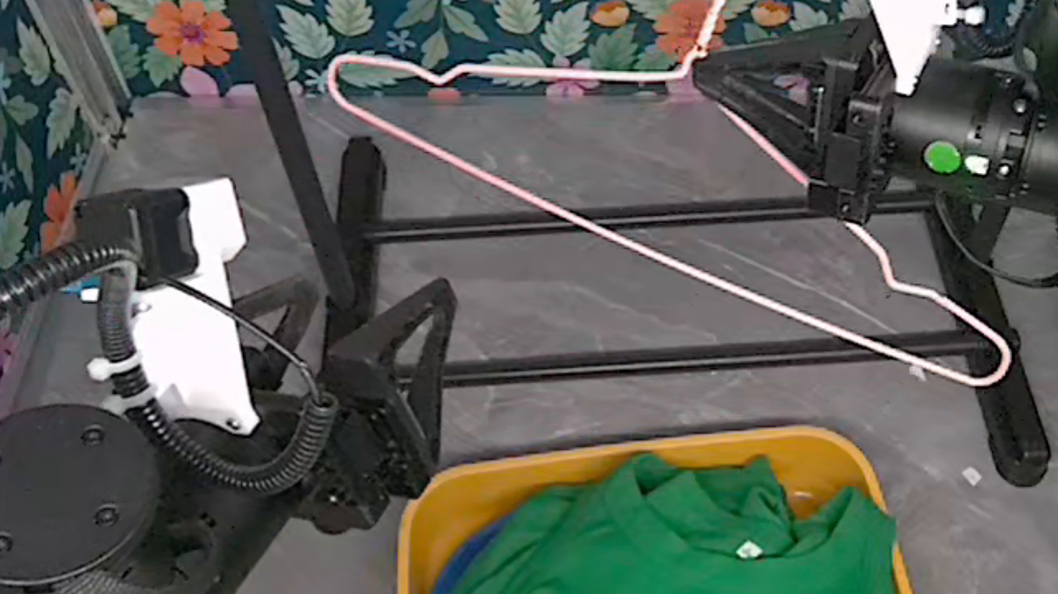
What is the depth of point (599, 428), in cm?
99.6
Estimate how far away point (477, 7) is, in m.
1.180
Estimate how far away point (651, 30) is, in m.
1.201
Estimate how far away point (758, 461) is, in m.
0.923
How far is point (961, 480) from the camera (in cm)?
96.6
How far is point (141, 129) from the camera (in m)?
1.217
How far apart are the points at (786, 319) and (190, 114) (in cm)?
84.3
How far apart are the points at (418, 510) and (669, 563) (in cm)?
19.7
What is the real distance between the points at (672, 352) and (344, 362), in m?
0.618
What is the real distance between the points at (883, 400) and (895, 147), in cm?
53.9
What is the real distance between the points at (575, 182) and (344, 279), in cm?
25.9
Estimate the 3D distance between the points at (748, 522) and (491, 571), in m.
0.179
